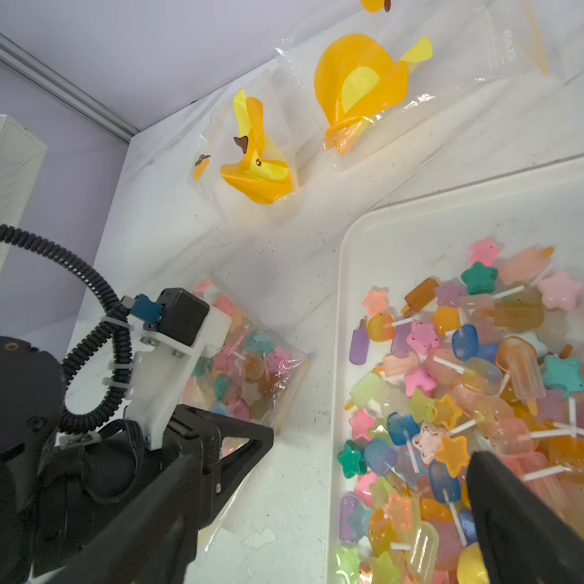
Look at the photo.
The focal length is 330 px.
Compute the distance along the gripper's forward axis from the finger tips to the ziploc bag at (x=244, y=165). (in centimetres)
31.0
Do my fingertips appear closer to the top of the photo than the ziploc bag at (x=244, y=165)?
No
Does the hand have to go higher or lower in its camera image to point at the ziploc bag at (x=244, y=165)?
up
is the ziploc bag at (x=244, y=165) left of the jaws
Yes
